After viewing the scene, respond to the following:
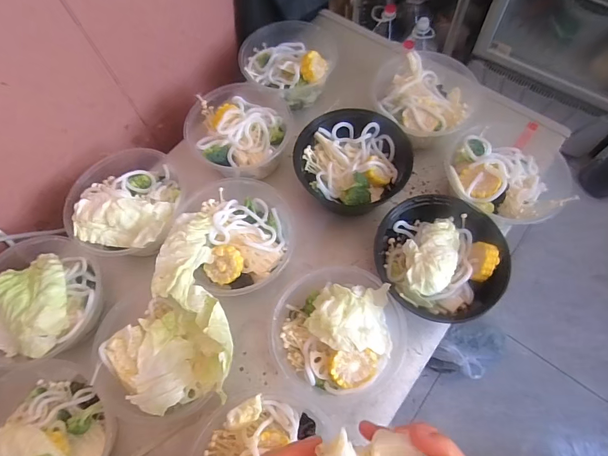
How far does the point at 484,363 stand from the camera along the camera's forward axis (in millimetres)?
1252

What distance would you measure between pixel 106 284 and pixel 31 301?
0.288 ft

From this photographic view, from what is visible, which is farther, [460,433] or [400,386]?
[460,433]

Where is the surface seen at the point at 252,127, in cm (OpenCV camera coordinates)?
(-7.9, -15.7, 59.6)

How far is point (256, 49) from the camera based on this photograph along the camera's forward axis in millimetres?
675

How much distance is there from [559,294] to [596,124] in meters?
0.70

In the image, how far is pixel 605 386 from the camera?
1271 mm

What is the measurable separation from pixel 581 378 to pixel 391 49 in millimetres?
1328

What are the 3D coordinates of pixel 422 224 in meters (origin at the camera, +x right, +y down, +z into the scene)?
(0.166, -0.006, 0.526)

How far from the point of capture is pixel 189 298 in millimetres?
462

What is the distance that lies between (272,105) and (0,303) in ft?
1.54

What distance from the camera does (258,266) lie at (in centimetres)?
51.3

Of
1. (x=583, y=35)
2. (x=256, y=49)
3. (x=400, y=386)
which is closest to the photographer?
(x=400, y=386)

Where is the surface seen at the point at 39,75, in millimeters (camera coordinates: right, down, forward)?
(-337, -195, 496)

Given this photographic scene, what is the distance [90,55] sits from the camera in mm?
531

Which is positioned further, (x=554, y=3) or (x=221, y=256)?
(x=554, y=3)

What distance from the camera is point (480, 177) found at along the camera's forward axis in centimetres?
54.0

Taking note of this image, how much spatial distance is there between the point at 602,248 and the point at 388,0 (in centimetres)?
145.4

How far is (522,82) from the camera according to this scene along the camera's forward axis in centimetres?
155.3

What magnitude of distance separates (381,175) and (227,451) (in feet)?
1.34

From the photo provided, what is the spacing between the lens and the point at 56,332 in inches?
18.80

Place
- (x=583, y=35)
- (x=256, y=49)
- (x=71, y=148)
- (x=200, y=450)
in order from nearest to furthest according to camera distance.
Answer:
(x=200, y=450), (x=71, y=148), (x=256, y=49), (x=583, y=35)

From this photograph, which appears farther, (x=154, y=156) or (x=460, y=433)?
(x=460, y=433)
